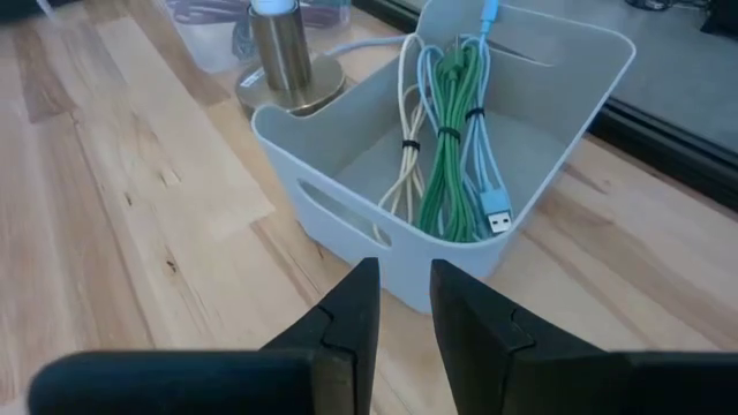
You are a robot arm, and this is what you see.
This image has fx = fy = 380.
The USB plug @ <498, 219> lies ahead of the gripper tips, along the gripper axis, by 10 cm.
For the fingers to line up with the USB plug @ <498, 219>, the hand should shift 6 cm right.
